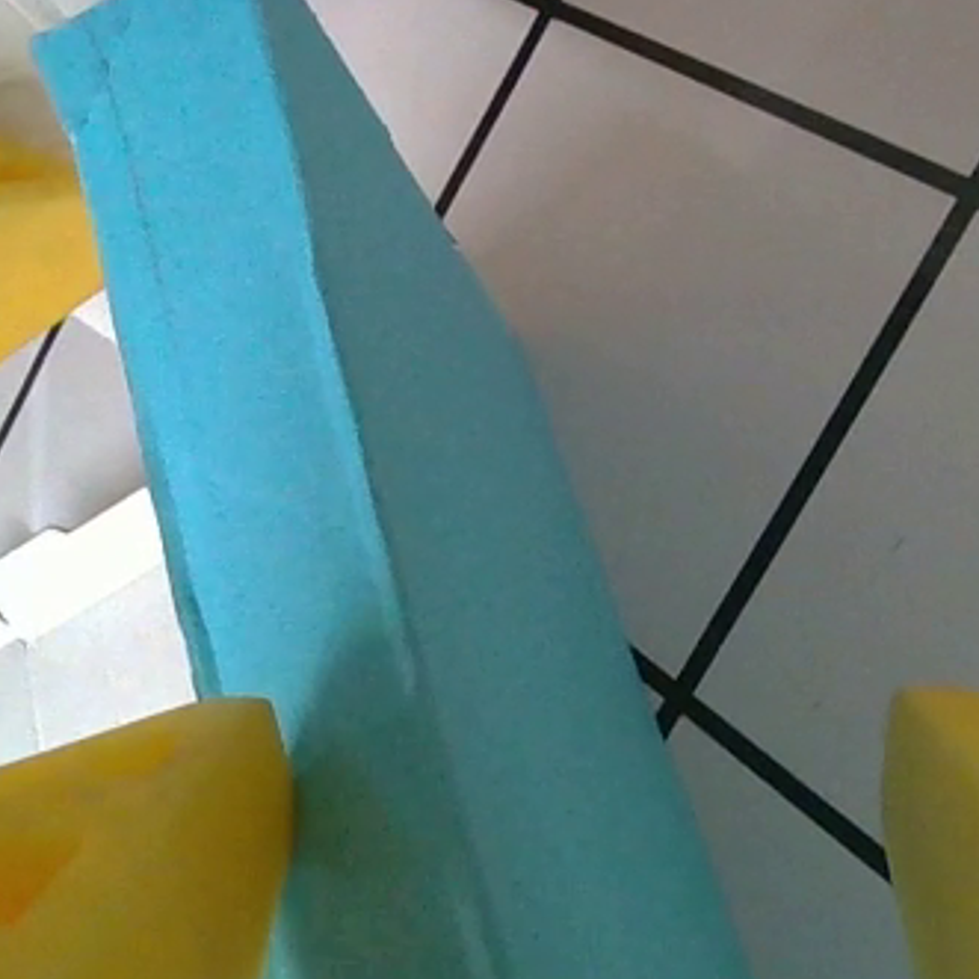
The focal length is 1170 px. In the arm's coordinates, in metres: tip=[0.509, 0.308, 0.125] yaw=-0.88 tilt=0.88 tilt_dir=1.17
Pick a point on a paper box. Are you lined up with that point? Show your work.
Paper box: at (377, 462)
Where the gripper would land if lowered straight down: (913, 706)
Offset right in the picture: about -0.014 m
Offset up in the picture: about 0.024 m
Picture right, in the arm's axes = (cos(yaw), sin(yaw)) = (cos(-0.88), sin(-0.88)) = (0.637, -0.771)
Picture up, in the arm's axes = (-sin(yaw), cos(yaw)) = (0.771, 0.637)
Move = offset right * picture right + offset up * picture up = -0.014 * (0.637, -0.771) + 0.024 * (0.771, 0.637) = (0.010, 0.026) m
New position = tip + move = (0.509, 0.308) + (0.010, 0.026) = (0.519, 0.334) m
Length of the move = sqrt(0.010^2 + 0.026^2) = 0.028 m
Lined up (within 0.02 m)? 0.028 >= 0.02, so no
